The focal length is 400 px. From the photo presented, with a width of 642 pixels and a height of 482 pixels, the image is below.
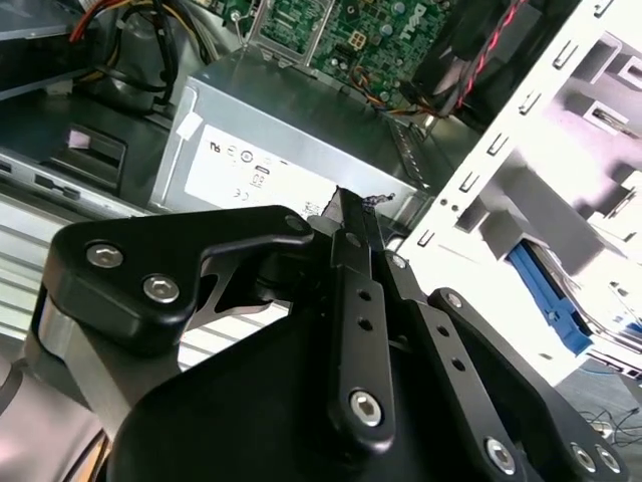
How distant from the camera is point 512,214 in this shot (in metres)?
0.384

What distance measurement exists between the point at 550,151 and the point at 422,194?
21.2cm

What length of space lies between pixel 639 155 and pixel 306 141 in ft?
1.080

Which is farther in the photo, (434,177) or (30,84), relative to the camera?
(30,84)

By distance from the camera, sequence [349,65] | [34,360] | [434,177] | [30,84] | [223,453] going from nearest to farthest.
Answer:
1. [223,453]
2. [34,360]
3. [434,177]
4. [30,84]
5. [349,65]

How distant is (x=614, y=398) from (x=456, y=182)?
2136 mm

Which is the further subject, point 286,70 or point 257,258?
point 286,70

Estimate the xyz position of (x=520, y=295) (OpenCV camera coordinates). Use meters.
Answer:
(0.230, 0.065, 0.452)

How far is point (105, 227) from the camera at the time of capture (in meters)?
0.081

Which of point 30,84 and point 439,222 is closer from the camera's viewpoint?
point 439,222

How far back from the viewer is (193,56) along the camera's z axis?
1.052 feet

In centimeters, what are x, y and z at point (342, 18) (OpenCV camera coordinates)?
(1.7, -16.4, 29.5)

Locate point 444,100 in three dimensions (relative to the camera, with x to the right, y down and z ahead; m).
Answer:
(0.062, -0.069, 0.197)

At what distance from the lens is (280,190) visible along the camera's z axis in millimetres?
220

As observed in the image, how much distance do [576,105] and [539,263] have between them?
0.439 ft

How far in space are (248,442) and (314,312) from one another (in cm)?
3.7

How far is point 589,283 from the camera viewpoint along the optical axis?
26.2cm

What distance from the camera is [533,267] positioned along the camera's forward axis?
1.117ft

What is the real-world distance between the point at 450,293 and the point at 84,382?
0.317 feet

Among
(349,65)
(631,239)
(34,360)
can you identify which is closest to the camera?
(34,360)

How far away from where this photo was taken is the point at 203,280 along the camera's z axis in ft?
0.314

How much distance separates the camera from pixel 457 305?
0.116 meters

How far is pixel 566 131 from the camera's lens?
0.345 metres
